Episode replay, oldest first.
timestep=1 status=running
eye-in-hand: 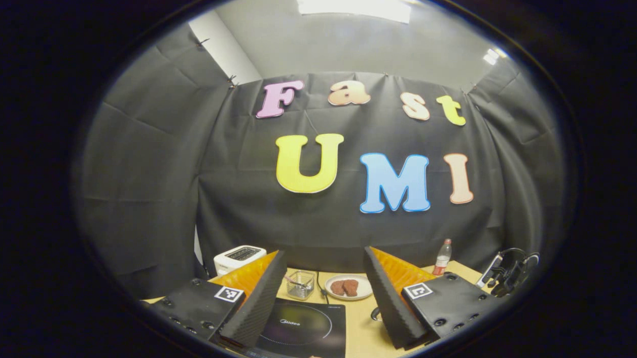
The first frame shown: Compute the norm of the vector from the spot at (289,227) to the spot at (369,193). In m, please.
Approx. 0.429 m

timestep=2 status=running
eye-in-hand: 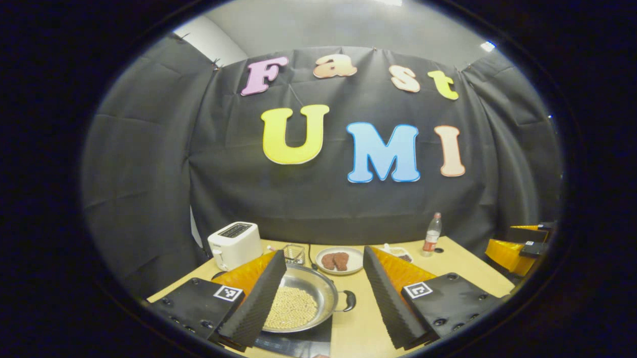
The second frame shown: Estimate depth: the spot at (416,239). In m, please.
Approx. 0.695 m

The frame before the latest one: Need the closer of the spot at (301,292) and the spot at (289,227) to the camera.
The spot at (301,292)

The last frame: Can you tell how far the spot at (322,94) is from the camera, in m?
Approx. 0.681 m

